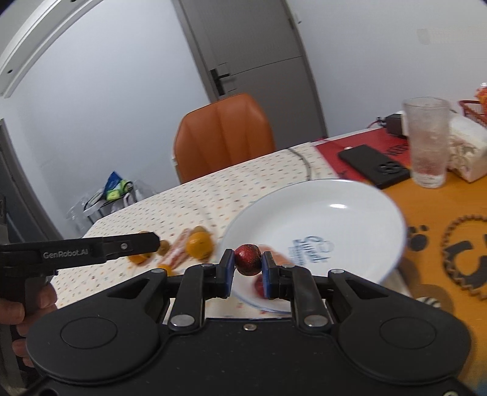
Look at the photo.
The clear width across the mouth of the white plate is 0.193 m.
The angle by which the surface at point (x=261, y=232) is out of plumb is 52 deg.
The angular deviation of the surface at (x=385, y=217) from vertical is 50 deg.
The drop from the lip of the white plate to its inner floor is 0.034 m.
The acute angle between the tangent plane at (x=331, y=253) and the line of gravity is 89 deg.
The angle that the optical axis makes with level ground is 27 deg.
